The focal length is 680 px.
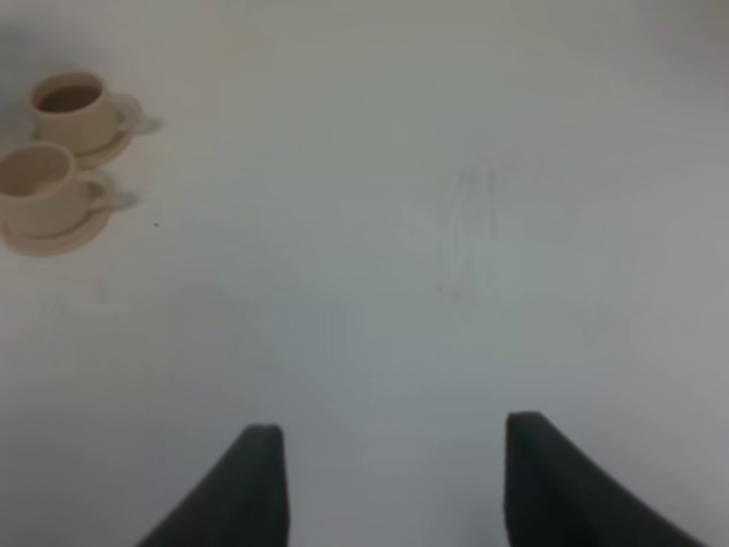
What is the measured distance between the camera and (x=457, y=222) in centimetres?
44.5

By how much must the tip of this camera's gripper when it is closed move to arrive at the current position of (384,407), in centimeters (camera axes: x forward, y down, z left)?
(24.1, 3.7, -0.7)

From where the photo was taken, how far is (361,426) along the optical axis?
1.160 feet

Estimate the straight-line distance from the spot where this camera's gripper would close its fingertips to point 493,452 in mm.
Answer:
239

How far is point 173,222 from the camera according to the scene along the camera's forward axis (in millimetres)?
448

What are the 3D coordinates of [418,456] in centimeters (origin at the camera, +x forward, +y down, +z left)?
(34.3, 8.9, -2.8)

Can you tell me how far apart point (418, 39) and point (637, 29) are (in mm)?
186

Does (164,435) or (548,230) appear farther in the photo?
(548,230)

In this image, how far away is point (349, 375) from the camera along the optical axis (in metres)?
0.373

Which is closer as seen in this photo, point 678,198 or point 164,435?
point 164,435

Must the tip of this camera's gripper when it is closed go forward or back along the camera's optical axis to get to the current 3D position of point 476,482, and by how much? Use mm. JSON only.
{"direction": "forward", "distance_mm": 214}

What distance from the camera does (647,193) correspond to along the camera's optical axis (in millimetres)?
460

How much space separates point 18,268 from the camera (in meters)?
0.426

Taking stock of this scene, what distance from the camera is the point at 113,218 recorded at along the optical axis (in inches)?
17.78

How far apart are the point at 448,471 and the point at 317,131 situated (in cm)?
27.3

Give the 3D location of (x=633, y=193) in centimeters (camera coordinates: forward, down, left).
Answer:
(46.0, -5.6, -18.1)

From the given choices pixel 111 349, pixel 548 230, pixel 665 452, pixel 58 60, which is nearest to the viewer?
pixel 665 452

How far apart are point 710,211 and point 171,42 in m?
0.436

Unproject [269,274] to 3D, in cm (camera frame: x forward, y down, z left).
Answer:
(42.0, -0.2, 5.7)

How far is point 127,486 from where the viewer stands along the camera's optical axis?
0.361 ft

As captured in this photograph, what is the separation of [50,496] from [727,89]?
571mm

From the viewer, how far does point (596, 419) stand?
35.5 cm

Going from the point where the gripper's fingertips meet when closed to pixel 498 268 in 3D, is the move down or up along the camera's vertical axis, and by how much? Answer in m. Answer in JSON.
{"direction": "up", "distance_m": 0.037}

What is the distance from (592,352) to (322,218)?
186 millimetres

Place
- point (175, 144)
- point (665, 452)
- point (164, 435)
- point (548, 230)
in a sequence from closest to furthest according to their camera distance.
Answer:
point (665, 452) → point (164, 435) → point (548, 230) → point (175, 144)

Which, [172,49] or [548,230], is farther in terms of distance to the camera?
[172,49]

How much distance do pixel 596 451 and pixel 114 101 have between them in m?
0.396
